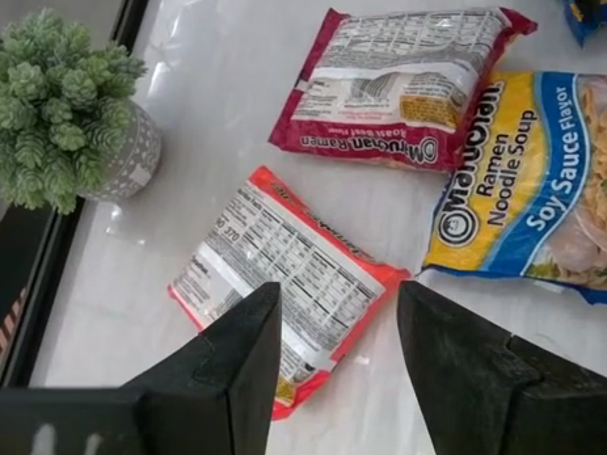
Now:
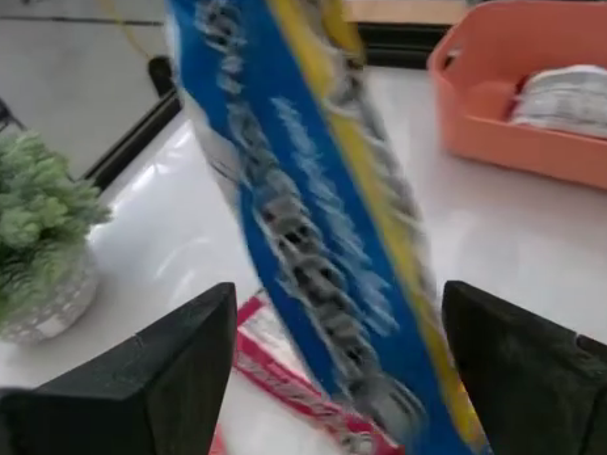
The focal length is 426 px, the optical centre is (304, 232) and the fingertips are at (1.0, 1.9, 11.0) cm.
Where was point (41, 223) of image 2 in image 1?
[94, 79]
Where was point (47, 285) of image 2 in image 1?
[123, 134]
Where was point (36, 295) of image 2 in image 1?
[118, 142]
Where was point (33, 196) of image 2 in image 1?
[76, 62]
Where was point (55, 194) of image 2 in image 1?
[92, 55]
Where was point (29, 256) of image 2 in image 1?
[97, 114]
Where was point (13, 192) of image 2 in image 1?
[59, 64]
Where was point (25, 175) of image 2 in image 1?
[61, 46]
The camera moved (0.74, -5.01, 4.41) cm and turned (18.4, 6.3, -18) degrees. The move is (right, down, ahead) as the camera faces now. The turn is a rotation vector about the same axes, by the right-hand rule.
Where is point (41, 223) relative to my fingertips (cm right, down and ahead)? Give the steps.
Match in image 1: (94, 79)
Lens distortion: small
Without the rotation = (94, 79) rotated by (-18.4, -6.3, 18) degrees = (90, 154)
Parallax in y = 154 − 223 = -69 px
Pixels from centre = 154 − 232 = -78 px
Depth = (focal length × move down − pixels from centre × move ahead) / parallax = (426 × (-5.01) − (-78) × 4.41) / (-69) = (-2134.26 − (-343.98)) / (-69) = -1790.28 / (-69) = 25.9 cm
Right of the camera ≈ -16.2 cm
Down from the camera ≈ -0.6 cm
From the fingertips = (right, down, depth) − fingertips = (-16.2, -0.6, 25.9) − (1.0, 1.9, 11.0) = (-17.2, -2.5, 14.9) cm
Would closing now pinch that exact spot? no
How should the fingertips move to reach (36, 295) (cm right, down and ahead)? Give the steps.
Match in image 1: (118, 142)
Lens distortion: small
Without the rotation = (118, 142) rotated by (-18.4, -6.3, 18) degrees = (85, 216)
Parallax in y = 216 − 295 = -79 px
Pixels from centre = 216 − 232 = -16 px
Depth = (focal length × move down − pixels from centre × move ahead) / parallax = (426 × (-5.01) − (-16) × 4.41) / (-79) = (-2134.26 − (-70.56)) / (-79) = -2063.7 / (-79) = 26.1 cm
Right of the camera ≈ -16.6 cm
Down from the camera ≈ 3.9 cm
From the fingertips = (right, down, depth) − fingertips = (-16.6, 3.9, 26.1) − (1.0, 1.9, 11.0) = (-17.6, 2.0, 15.1) cm
Would closing now pinch that exact spot? no
